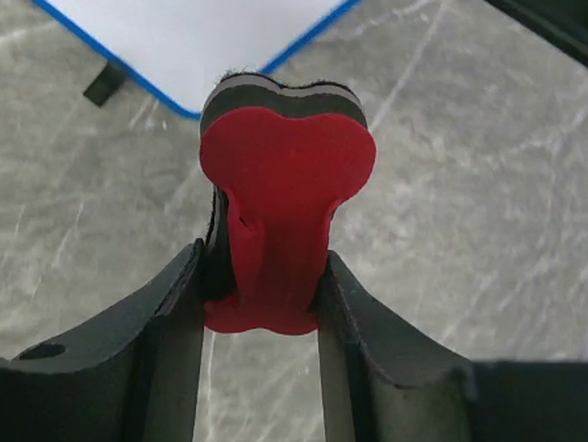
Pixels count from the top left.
Q1. does the camera sit more than 600 mm from the point at (280, 367)
Format: JSON
A1. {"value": false}

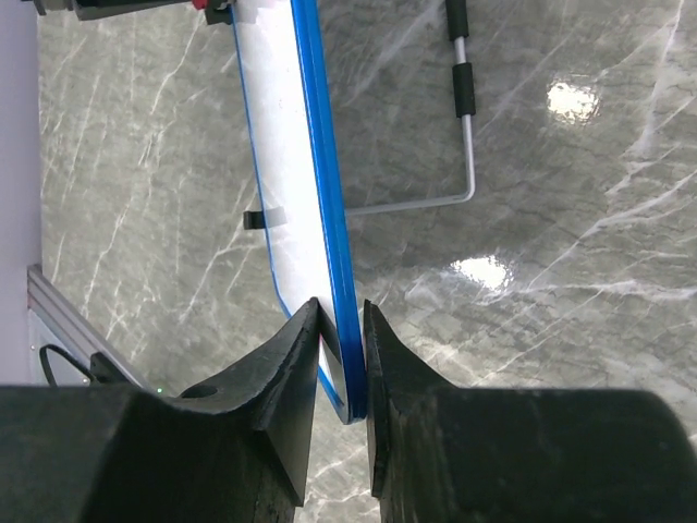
Q2. does the camera sit more than 300 mm from the point at (454, 230)
Format: JSON
A2. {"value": false}

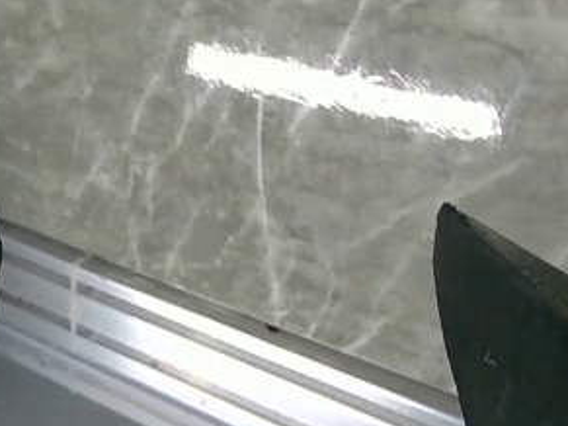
Q3. does the camera sit more than 200 mm from the point at (28, 170)
Format: JSON
A3. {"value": true}

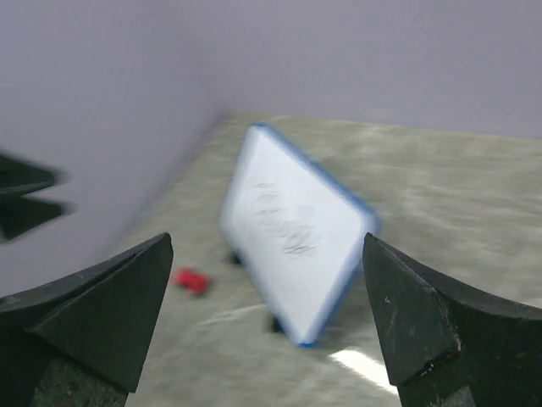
Q4. does the camera sit more than 390 mm from the point at (165, 46)
Format: JSON
A4. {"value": true}

